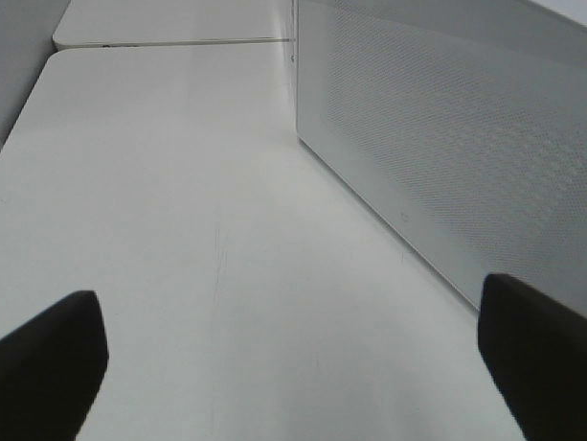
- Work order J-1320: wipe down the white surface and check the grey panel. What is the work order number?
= The work order number is J-1320.
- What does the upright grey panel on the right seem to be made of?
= It seems to be made of perforated sheet metal.
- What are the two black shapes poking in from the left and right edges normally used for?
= Gripping and holding objects
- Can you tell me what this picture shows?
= It shows an empty white surface with a grey panel covered in tiny holes standing on the right, and two black gripper fingers at the sides.
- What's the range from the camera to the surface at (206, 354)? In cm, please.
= 37.5
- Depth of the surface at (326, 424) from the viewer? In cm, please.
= 34.1
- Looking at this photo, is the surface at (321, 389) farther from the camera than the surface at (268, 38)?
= no
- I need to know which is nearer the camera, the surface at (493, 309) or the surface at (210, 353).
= surface at (493, 309)
